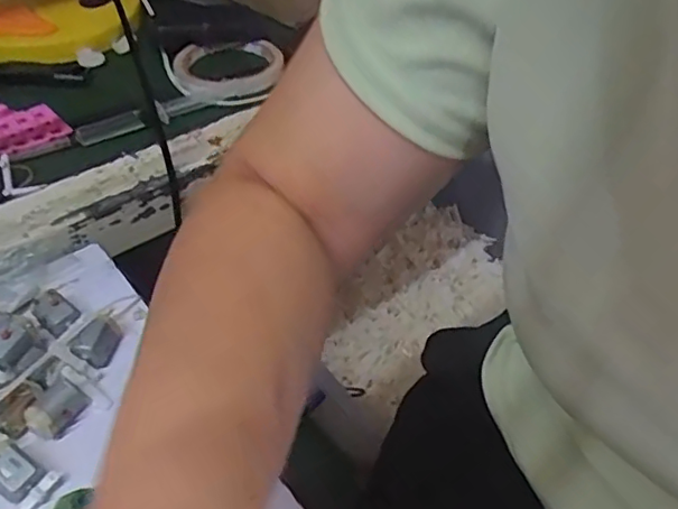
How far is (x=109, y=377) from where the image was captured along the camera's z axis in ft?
1.171

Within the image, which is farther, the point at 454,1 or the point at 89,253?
the point at 89,253

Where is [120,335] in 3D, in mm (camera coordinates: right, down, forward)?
(-127, 47, 376)

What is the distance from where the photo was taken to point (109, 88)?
1.977 ft

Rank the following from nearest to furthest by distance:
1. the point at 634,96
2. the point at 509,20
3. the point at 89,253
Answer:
the point at 634,96
the point at 509,20
the point at 89,253

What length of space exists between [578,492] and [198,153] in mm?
341

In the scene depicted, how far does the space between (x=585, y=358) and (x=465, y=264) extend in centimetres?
86.6

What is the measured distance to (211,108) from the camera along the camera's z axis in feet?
1.798

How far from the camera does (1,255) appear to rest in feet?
1.340

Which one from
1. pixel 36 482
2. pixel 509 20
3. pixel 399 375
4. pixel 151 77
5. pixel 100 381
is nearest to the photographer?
pixel 509 20

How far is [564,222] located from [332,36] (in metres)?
0.124

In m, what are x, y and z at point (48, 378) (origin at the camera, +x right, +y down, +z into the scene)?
(-0.153, 0.065, 0.341)

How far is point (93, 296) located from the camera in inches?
15.91

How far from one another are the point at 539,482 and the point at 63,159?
1.333 feet

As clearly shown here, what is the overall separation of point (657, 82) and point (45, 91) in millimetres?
518

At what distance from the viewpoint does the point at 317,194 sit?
301mm

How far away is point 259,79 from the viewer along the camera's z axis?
0.574 meters

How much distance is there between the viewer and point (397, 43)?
0.254 m

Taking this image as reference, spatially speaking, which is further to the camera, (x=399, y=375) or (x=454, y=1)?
(x=399, y=375)

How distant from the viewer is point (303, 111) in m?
0.302

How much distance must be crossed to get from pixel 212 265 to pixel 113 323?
139 mm

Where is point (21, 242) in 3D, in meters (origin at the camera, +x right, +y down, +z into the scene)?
(-0.203, -0.008, 0.415)

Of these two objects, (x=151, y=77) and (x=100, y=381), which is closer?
(x=100, y=381)
